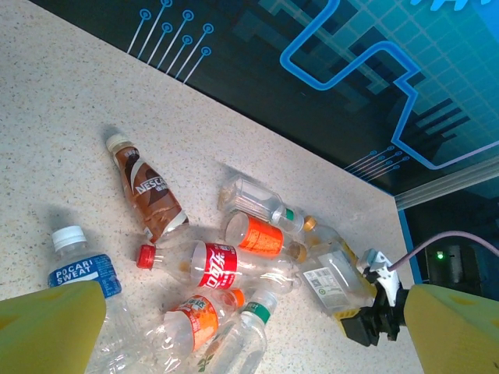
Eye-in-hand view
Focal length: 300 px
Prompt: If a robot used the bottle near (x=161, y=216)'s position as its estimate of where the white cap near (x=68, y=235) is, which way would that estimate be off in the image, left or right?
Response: Right

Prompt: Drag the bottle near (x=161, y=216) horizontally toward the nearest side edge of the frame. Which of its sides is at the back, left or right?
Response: Right

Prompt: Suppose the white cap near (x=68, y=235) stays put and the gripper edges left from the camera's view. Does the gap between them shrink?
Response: Yes

